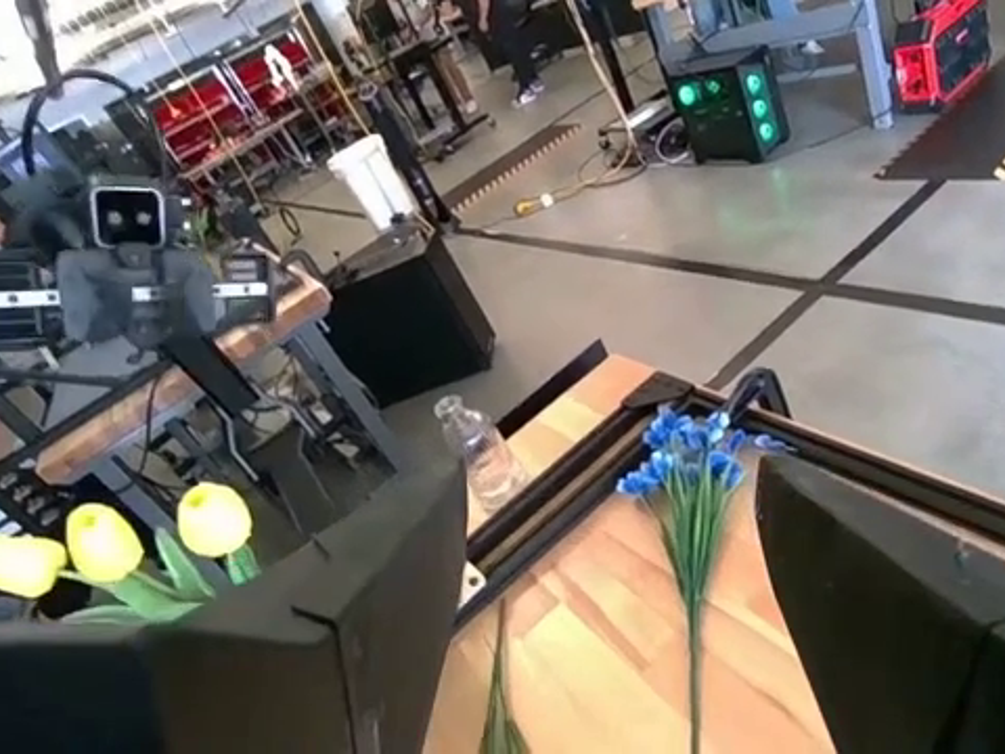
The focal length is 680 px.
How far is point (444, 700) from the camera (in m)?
0.586
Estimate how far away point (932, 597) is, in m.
0.064
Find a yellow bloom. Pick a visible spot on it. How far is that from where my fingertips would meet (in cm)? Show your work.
Where the fingertips would meet: pixel (613, 488), depth ~ 10.9 cm
Yellow bloom: pixel (101, 537), depth ~ 37.8 cm
Forward = object depth - fingertip depth = 37.8 - 10.9 = 26.9 cm
Right of the fingertips ~ -26.0 cm
Down from the fingertips ~ 7.4 cm
Total distance = sqrt(forward**2 + right**2 + down**2) = sqrt(26.9**2 + (-26.0)**2 + 7.4**2) = 38.1 cm
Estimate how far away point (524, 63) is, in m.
5.588
